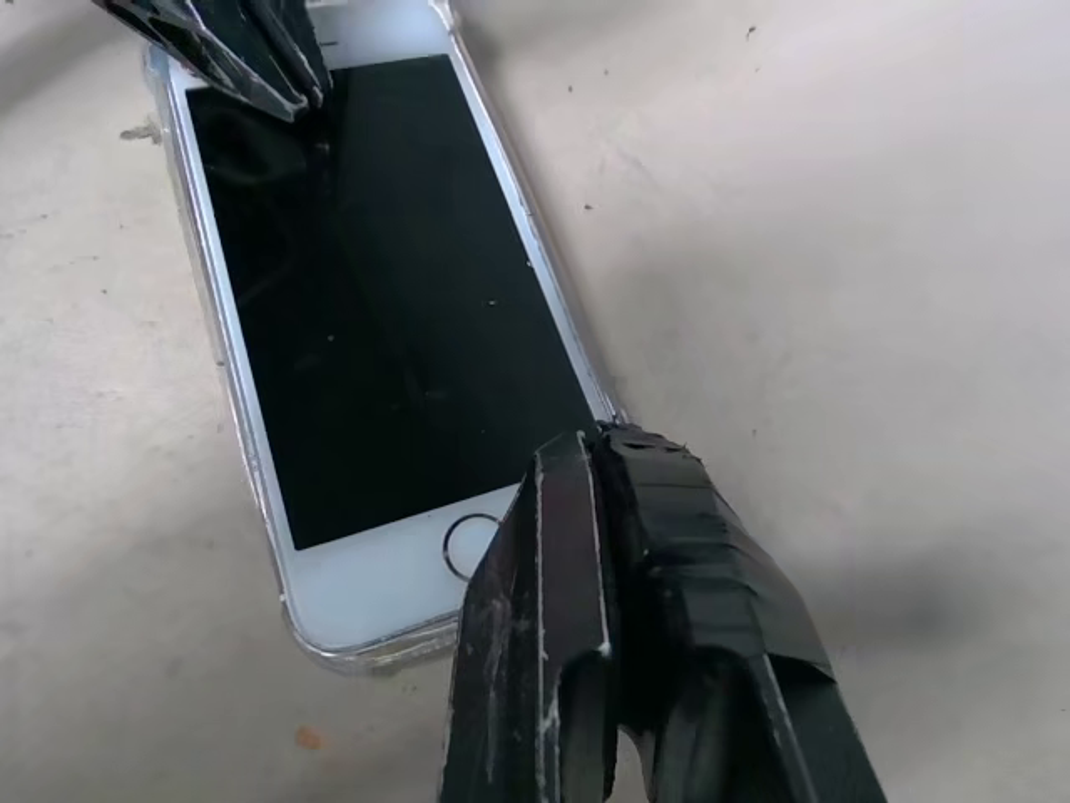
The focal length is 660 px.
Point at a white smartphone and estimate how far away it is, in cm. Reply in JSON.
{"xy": [403, 355], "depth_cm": 10.7}
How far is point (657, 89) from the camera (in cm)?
12.8
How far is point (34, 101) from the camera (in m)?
0.125
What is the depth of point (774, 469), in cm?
10.6
